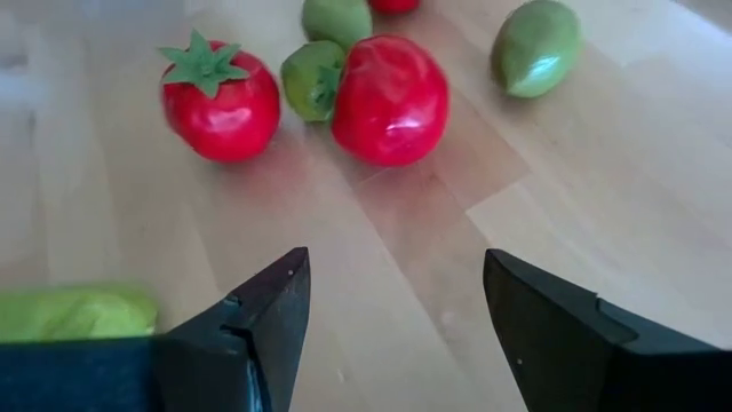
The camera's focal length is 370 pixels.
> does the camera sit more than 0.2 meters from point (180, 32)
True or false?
True
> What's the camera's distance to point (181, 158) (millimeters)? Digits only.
255
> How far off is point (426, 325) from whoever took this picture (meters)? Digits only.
0.183
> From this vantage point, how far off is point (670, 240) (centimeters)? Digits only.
18.5
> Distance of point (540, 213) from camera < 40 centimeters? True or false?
True
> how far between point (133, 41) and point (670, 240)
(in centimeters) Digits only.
41.6
